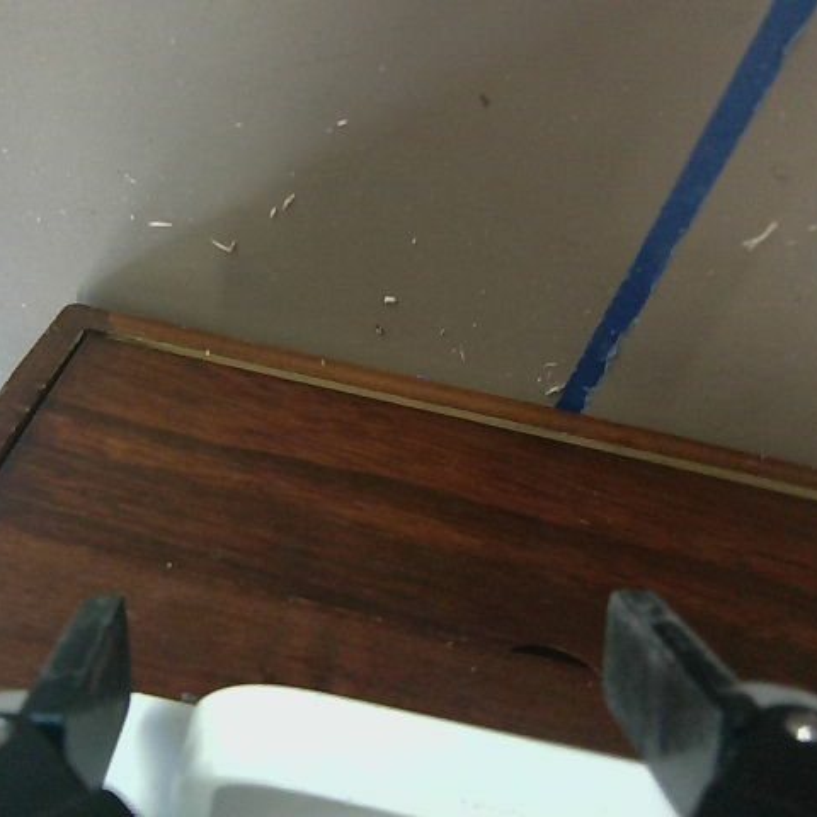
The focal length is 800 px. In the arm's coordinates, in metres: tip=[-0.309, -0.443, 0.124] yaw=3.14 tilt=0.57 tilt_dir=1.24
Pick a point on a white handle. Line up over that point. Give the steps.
White handle: pixel (404, 749)
Where the gripper would land: (429, 258)
Error right in the picture ≈ 0.011 m (measured parallel to the ground, though from here the point appears left of the landing spot)
Error up in the picture ≈ -0.022 m
Picture right, in the arm's axes = (cos(yaw), sin(yaw)) = (cos(3.14), sin(3.14)) = (-1.000, 0.002)
Picture up, in the arm's axes = (-sin(yaw), cos(yaw)) = (-0.002, -1.000)
Move = error right * picture right + error up * picture up = 0.011 * (-1.000, 0.002) + (-0.022) * (-0.002, -1.000) = (-0.011, 0.022) m
Goal = tip + move = (-0.309, -0.443) + (-0.011, 0.022) = (-0.320, -0.421) m
Distance to move = sqrt((-0.011)^2 + 0.022^2) = 0.025 m
Lined up to begin with (within 0.02 m)? 0.025 >= 0.02, so no
